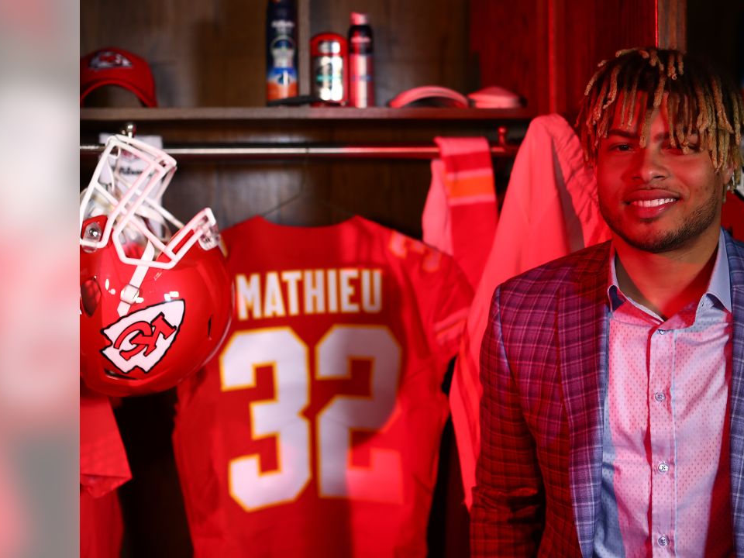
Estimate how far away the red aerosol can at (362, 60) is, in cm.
189.0
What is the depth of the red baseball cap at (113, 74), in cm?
174.2
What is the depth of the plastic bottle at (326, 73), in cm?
186.7
